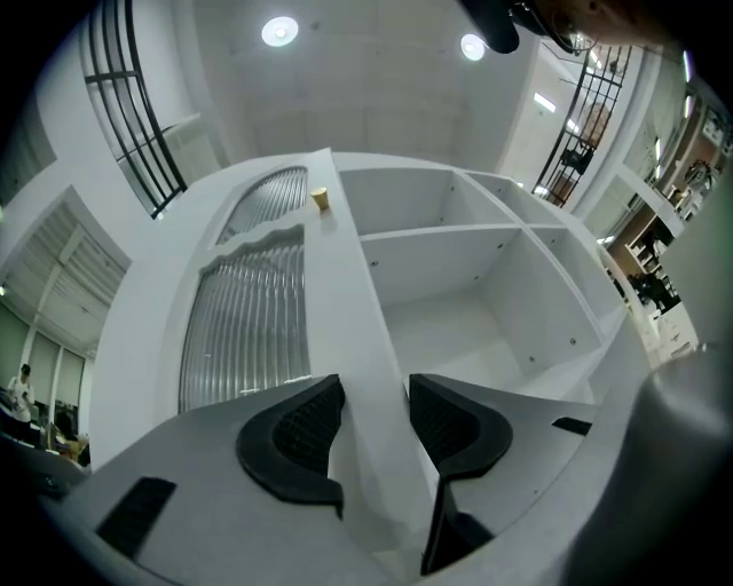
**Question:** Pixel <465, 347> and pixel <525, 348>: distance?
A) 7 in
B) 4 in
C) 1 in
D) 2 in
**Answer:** A

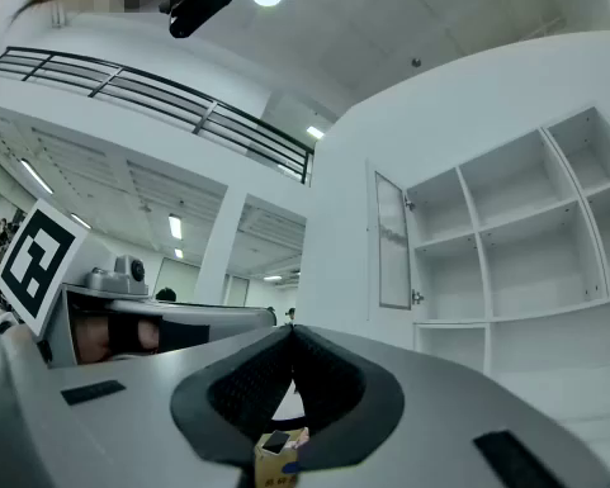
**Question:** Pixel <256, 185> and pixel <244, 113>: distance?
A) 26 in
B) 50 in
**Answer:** B

